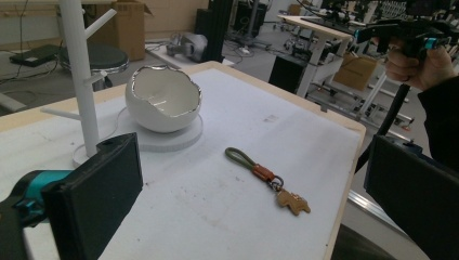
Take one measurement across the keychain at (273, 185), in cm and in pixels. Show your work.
True size ≈ 16.6 cm
Edges: (232, 147), (301, 211)
Size in pixels = √((301 - 232)² + (211 - 147)²) = 94 px
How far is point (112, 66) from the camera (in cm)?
114.6
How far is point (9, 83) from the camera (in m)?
1.584
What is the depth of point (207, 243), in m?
0.298
